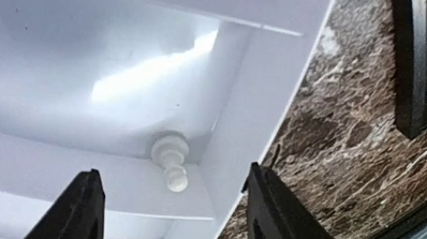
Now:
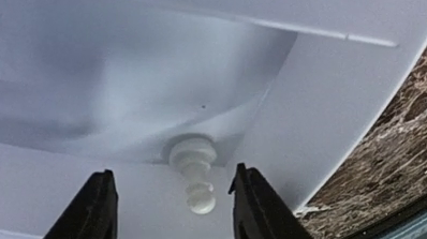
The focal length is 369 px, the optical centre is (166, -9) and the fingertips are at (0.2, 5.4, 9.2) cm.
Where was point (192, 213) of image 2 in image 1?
[170, 193]
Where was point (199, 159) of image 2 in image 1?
[175, 149]
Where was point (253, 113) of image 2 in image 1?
[217, 116]
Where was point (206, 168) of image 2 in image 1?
[181, 159]
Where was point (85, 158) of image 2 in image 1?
[82, 150]
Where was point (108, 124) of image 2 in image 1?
[103, 119]
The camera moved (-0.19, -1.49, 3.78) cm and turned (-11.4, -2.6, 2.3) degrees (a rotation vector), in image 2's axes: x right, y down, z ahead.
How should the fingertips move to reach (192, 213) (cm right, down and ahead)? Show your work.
Match in image 1: (170, 193)
Lens distortion: significant, but it mostly cancels in the depth
Corrected for the turn = (170, 193) rotated by (11.4, 2.6, -2.3) degrees = (192, 106)
Parallax in y = 106 - 213 = -107 px
Pixels from centre = 106 - (-9) = 115 px
Depth = (focal length * move down - pixels from centre * move ahead) / parallax = (369 * (-1.49) - 115 * 3.78) / (-107) = (-549.81 - 434.7) / (-107) = -984.51 / (-107) = 9.2 cm
Right of the camera ~ 0.7 cm
Down from the camera ~ 6.3 cm
From the fingertips = (right, down, depth) - fingertips = (0.7, 6.3, 9.2) - (0.2, 5.4, 9.2) = (0.5, 0.9, 0.0) cm
Between the fingers? yes
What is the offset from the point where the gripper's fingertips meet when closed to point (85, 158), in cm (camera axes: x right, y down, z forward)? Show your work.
Match in image 1: (82, 150)
Lens distortion: significant, but it mostly cancels in the depth
Corrected for the turn = (82, 150) rotated by (11.4, 2.6, -2.3) degrees = (109, 71)
Parallax in y = 71 - 158 = -87 px
Pixels from centre = 71 - (-9) = 80 px
Depth = (focal length * move down - pixels from centre * move ahead) / parallax = (369 * (-1.49) - 80 * 3.78) / (-87) = (-549.81 - 302.4) / (-87) = -852.21 / (-87) = 9.8 cm
Right of the camera ~ -2.4 cm
Down from the camera ~ 4.8 cm
From the fingertips = (right, down, depth) - fingertips = (-2.4, 4.8, 9.8) - (0.2, 5.4, 9.2) = (-2.6, -0.6, 0.6) cm
Between the fingers? maybe
